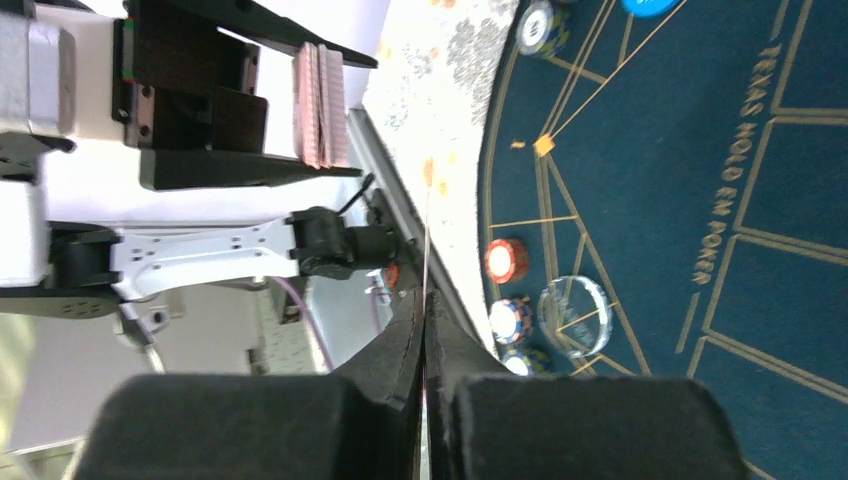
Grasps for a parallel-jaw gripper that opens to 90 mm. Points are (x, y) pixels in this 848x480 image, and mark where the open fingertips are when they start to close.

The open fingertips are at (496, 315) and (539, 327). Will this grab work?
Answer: Yes

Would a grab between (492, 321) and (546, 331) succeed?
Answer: Yes

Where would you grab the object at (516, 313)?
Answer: [[489, 301], [550, 316]]

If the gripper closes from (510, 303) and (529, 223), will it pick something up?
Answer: No

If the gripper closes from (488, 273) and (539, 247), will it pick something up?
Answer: Yes

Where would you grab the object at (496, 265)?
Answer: [[486, 276], [544, 261]]

